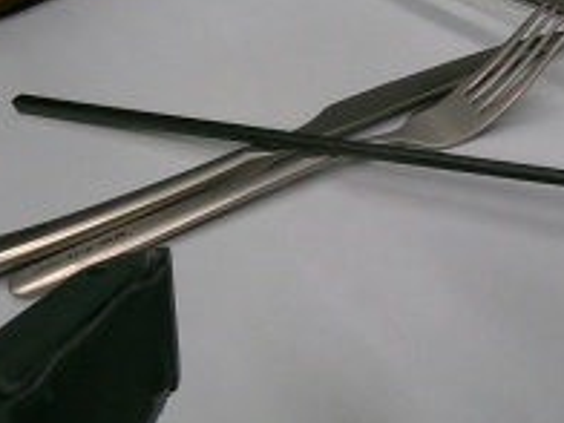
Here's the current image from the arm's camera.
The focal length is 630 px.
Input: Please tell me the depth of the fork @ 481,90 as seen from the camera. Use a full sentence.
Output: In camera coordinates, the fork @ 481,90 has a depth of 0.205 m.
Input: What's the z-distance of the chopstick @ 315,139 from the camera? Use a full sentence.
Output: The chopstick @ 315,139 lies at roughly 0.206 m from the camera.
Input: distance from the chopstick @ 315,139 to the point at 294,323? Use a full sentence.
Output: The actual distance between the chopstick @ 315,139 and the point at 294,323 is close to 0.064 m.
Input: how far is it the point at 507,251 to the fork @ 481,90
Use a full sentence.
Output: The actual distance between the point at 507,251 and the fork @ 481,90 is close to 0.066 m.
